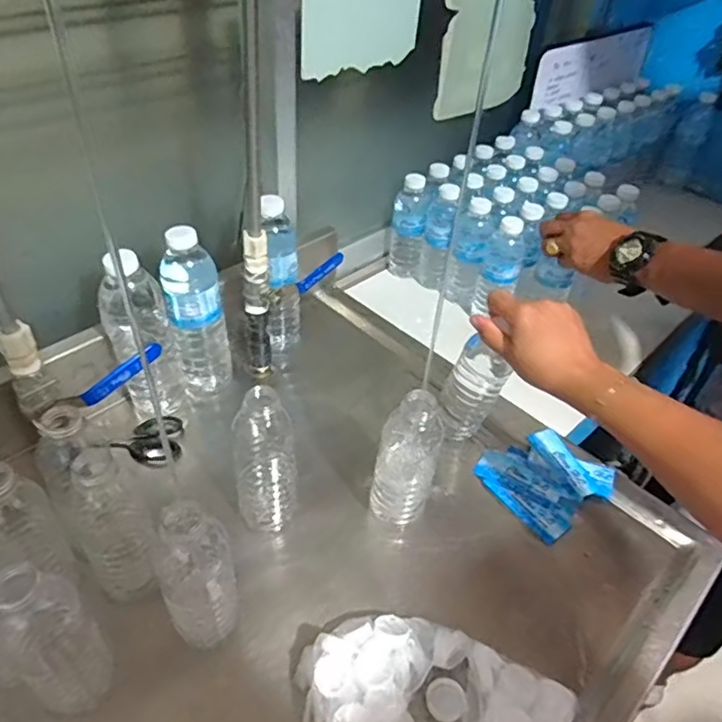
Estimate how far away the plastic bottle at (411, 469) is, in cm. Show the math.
Opposite edges: (422, 388), (389, 532)
Real span ≈ 14.1 cm
Apparent span = √((422 - 389)² + (532 - 388)²) = 148 px
Focal length ≈ 580 px
Depth = focal length × real span / apparent span = 580 × 14.1 / 148 = 55.3 cm
